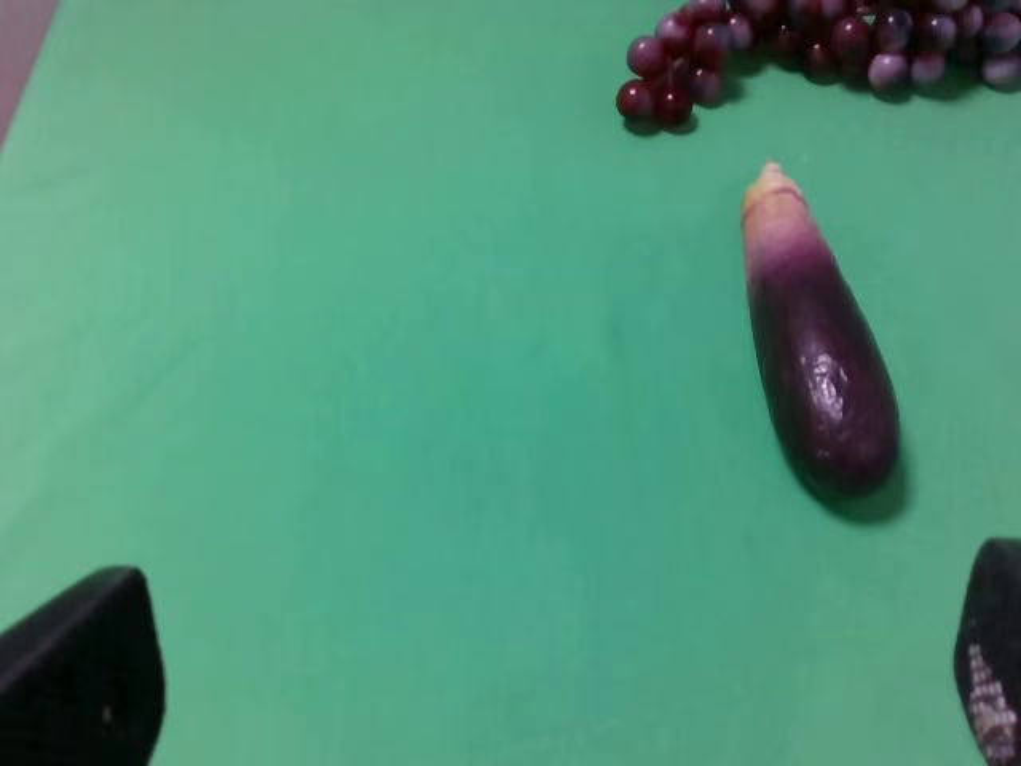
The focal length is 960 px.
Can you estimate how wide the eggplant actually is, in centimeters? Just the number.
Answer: 4.0
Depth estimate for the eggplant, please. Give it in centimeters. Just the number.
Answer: 35.5
